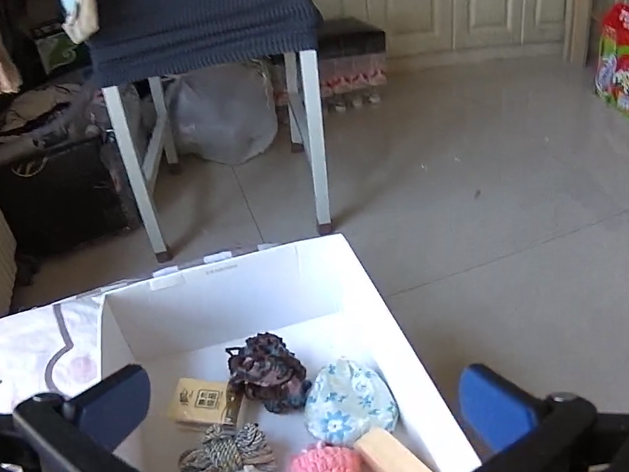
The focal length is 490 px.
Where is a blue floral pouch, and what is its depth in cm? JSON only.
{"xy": [348, 401], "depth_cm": 44.8}
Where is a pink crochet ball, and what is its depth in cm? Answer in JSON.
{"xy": [325, 469], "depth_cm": 38.1}
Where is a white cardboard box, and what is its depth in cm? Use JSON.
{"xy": [307, 292], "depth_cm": 54.9}
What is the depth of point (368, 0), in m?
1.463
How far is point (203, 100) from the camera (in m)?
1.150
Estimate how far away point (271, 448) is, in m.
0.445
